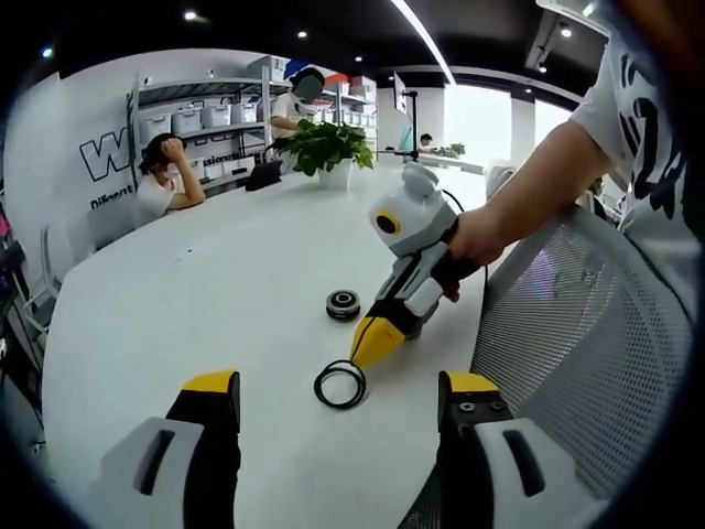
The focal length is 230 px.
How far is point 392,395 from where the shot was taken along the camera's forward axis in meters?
0.195

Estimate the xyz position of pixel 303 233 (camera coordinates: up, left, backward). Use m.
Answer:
(0.083, 0.106, -0.523)

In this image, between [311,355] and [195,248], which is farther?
[195,248]

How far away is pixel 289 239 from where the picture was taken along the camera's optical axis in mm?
493

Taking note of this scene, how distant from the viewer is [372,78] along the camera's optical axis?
12.984 ft

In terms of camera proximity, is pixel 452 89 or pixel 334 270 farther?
pixel 452 89

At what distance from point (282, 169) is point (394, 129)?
14.561ft

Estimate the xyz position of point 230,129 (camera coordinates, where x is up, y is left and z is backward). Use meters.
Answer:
(1.402, 1.192, -1.813)

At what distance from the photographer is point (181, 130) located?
1365mm

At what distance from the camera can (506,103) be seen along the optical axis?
3253 millimetres

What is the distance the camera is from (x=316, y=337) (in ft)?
0.851

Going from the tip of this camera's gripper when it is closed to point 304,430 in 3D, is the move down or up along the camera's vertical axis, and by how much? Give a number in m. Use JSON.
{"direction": "down", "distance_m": 0.080}

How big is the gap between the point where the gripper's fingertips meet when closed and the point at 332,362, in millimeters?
121

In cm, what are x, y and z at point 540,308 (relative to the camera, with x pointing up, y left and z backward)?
(-4.6, -22.6, -20.8)

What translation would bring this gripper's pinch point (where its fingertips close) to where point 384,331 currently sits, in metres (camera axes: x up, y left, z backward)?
(0.008, -0.025, -0.071)

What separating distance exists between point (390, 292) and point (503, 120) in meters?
5.671

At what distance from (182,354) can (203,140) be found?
9.220 feet

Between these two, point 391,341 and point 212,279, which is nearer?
point 391,341

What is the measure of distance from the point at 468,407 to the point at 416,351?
0.568 ft

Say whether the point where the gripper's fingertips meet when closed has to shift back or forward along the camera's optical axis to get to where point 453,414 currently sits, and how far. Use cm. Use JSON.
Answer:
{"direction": "back", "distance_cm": 4.7}

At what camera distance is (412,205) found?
204 mm

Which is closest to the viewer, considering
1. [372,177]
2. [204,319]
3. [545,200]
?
[545,200]

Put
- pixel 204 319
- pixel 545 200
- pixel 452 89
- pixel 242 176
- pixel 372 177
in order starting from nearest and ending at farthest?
pixel 545 200
pixel 204 319
pixel 372 177
pixel 242 176
pixel 452 89

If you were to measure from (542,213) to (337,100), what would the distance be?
377.6 centimetres

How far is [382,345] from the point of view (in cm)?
18.7

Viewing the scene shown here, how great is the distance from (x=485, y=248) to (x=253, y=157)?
2.896 m

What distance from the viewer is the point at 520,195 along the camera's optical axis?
196 millimetres
